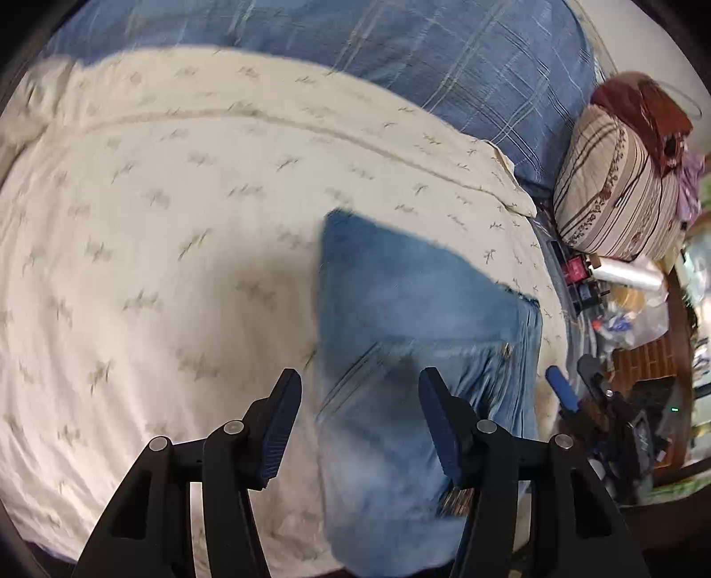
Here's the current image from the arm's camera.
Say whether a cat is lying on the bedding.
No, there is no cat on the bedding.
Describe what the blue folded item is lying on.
On the cream patterned cloth
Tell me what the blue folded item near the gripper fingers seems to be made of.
It seems to be made of denim.
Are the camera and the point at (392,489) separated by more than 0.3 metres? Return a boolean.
False
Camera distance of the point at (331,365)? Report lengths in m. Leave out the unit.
0.16
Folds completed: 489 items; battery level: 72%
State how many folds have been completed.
489 items
